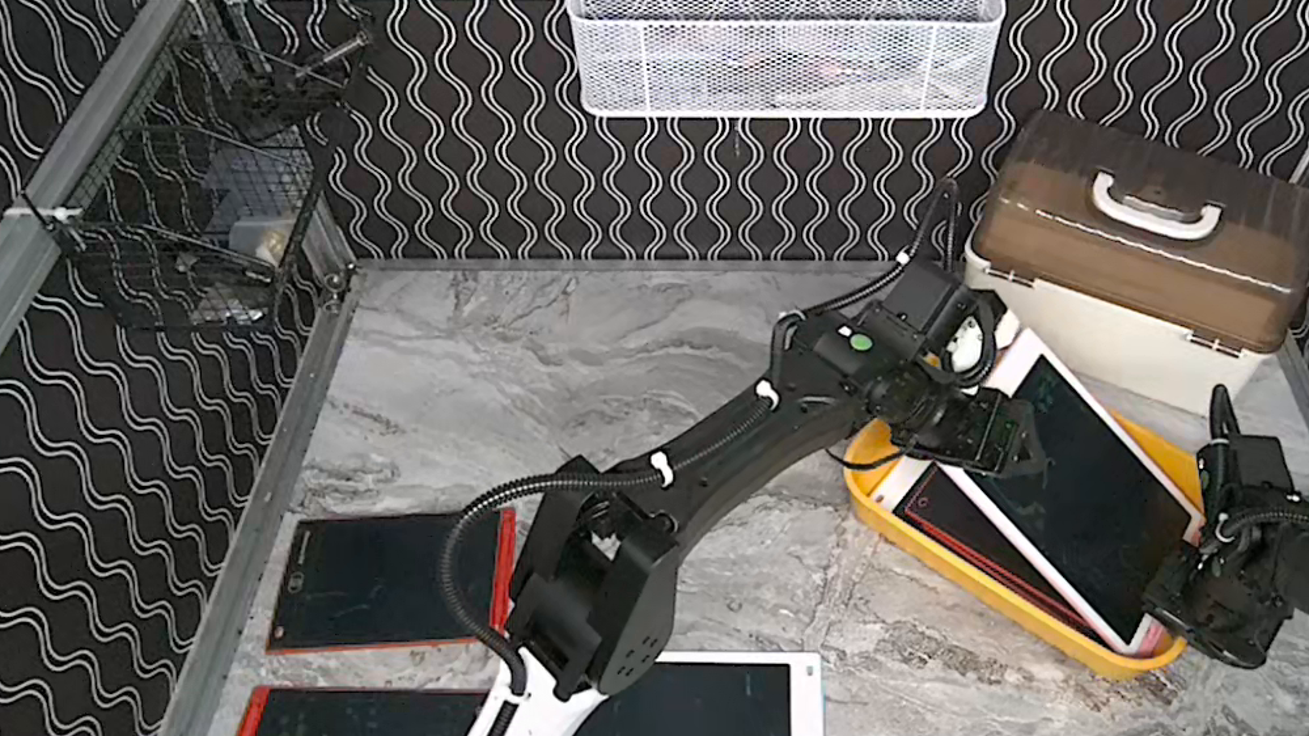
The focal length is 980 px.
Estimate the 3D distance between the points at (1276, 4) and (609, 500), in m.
0.870
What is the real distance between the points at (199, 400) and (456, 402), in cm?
25.1
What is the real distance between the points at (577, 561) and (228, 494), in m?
0.614
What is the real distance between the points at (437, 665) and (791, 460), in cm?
45.6
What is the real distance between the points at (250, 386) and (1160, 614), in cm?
95.0
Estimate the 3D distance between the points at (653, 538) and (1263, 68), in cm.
89.0
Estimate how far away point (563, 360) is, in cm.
113.4
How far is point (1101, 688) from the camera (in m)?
0.894
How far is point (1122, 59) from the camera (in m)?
1.052
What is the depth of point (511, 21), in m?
1.017
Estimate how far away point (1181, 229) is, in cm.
96.3
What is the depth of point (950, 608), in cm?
94.8
